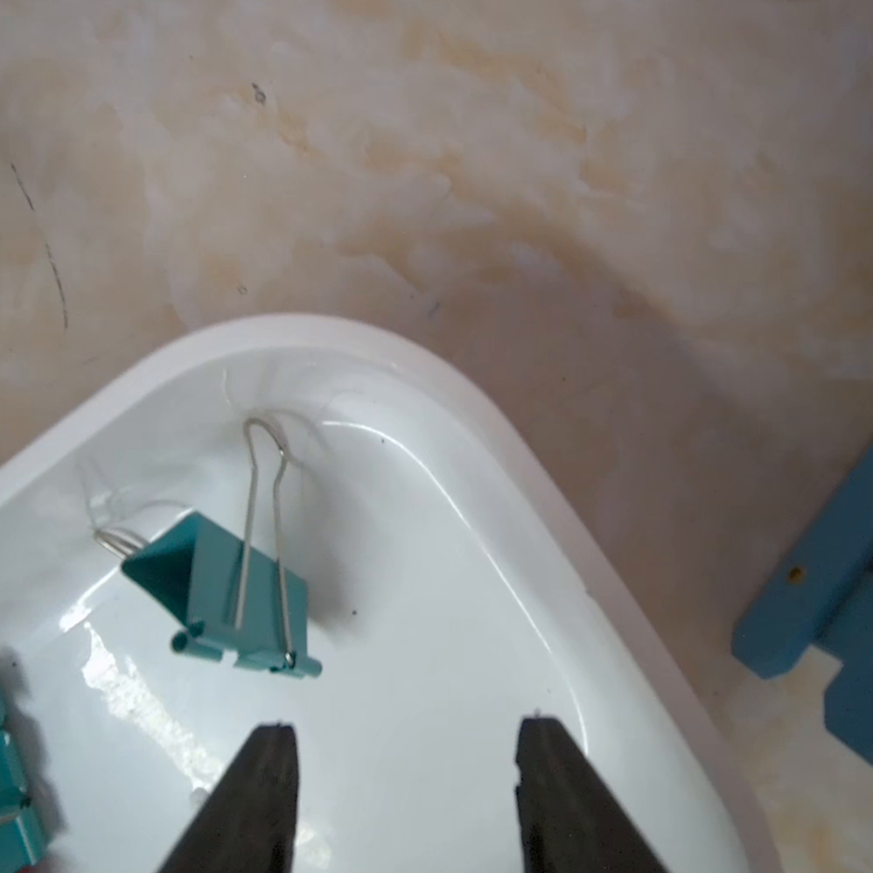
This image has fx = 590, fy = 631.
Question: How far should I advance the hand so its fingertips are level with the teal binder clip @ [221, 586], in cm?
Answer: 3.5 centimetres

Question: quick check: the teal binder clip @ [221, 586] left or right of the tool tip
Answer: left

